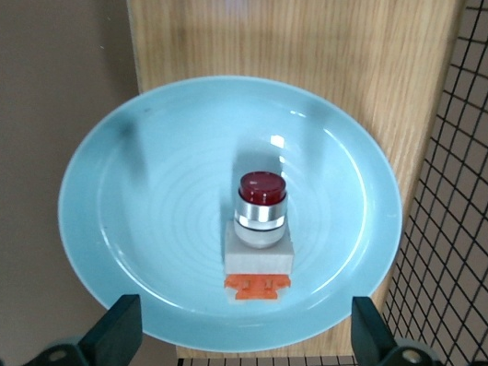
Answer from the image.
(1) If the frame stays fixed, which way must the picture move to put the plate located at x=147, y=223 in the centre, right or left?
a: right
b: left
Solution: a: right
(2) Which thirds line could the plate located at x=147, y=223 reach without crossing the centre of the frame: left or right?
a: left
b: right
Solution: a: left
